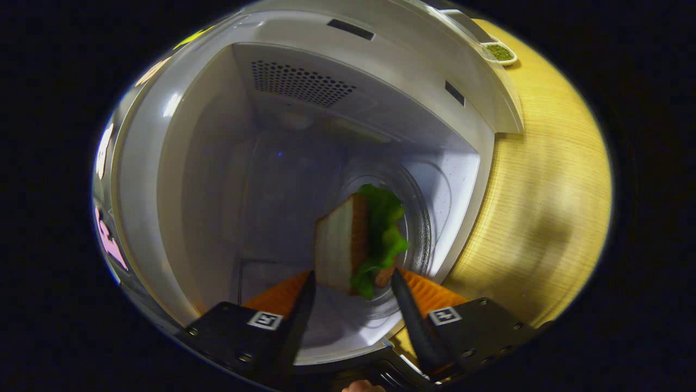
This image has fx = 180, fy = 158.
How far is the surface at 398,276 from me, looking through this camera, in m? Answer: 0.118
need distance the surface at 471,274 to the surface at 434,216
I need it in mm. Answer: 85
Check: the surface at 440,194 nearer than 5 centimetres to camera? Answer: no
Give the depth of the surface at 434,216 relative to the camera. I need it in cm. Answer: 13.4
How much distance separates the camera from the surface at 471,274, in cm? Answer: 12.5
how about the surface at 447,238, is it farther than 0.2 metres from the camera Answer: no
